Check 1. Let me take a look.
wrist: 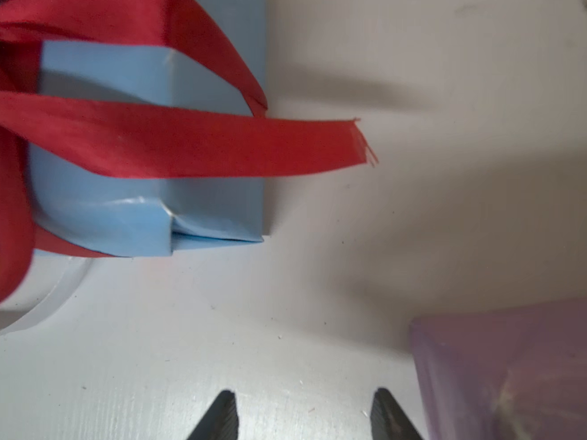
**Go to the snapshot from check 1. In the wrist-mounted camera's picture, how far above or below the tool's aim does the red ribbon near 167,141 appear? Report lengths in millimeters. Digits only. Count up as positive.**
73

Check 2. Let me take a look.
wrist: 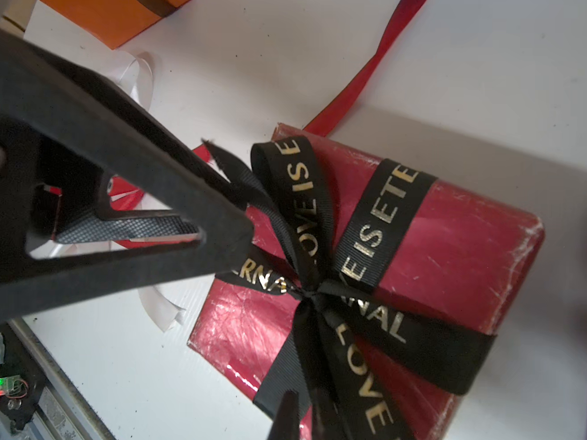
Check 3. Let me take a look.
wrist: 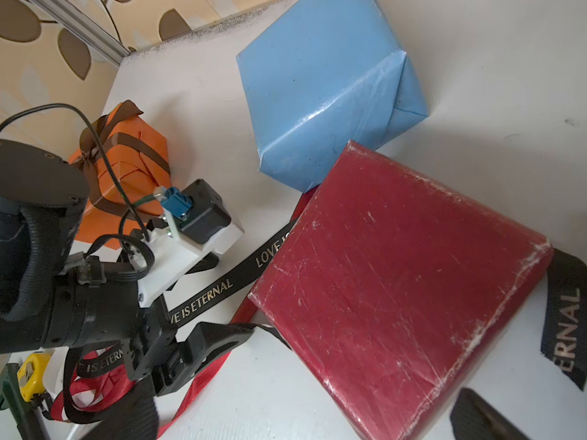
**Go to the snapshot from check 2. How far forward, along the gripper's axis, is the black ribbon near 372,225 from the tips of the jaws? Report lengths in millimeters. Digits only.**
59

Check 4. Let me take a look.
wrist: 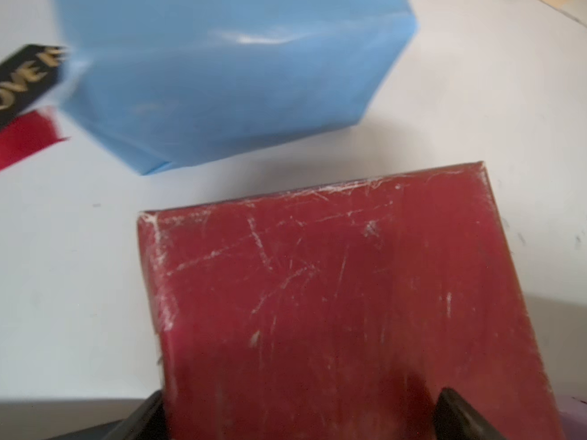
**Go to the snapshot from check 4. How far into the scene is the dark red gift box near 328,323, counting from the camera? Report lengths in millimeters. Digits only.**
88

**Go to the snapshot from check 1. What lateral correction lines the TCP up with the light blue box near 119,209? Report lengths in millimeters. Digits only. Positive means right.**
-54

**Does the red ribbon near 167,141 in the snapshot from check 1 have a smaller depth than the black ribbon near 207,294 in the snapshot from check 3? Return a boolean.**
true

